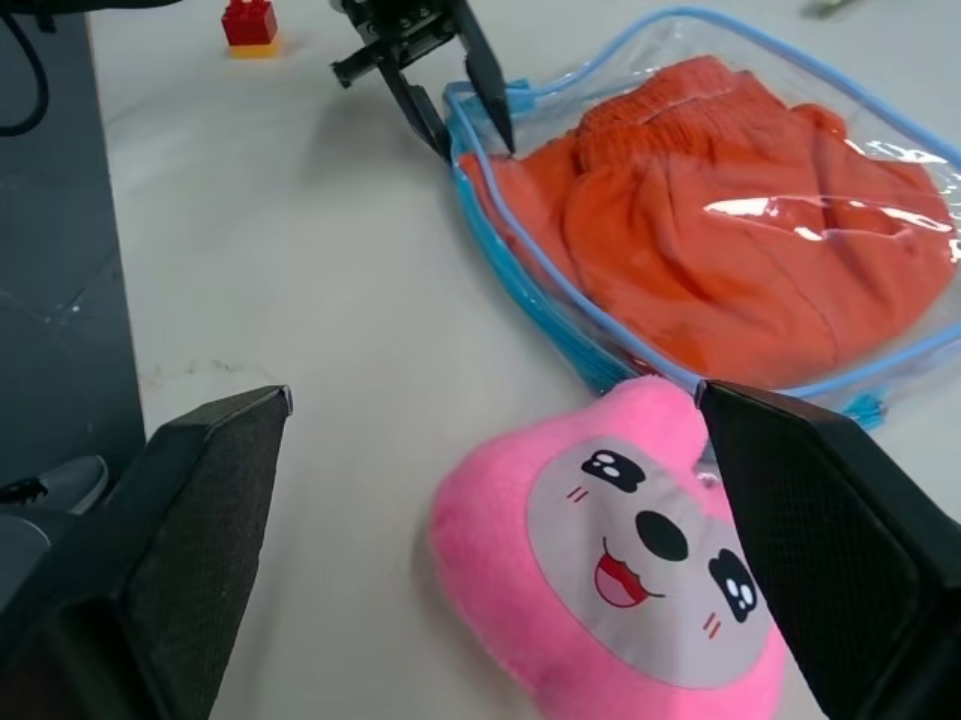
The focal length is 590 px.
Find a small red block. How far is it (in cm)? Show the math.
Pixel: (247, 26)
Endpoints: (222, 23), (275, 23)
Span in the image = 275 − 222 = 53 px
True span ≈ 3.4 cm
Depth = focal length × true span / span in the image = 590 × 3.4 / 53 = 37.8 cm
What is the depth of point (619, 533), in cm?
14.1
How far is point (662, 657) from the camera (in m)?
0.12
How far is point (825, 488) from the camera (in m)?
0.07
